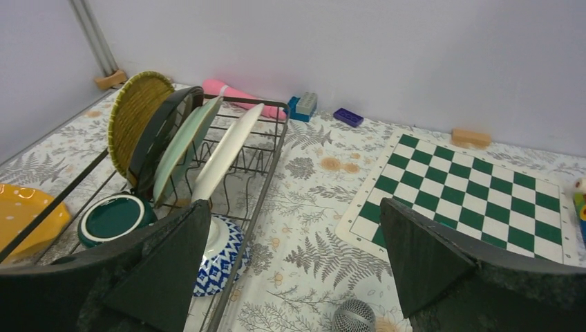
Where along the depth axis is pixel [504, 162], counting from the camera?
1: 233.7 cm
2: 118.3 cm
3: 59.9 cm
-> 3
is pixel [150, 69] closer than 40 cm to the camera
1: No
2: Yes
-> 1
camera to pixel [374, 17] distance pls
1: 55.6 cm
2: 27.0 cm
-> 1
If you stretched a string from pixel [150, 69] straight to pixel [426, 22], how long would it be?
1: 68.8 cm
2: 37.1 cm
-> 1
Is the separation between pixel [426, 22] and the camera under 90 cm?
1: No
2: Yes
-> 2
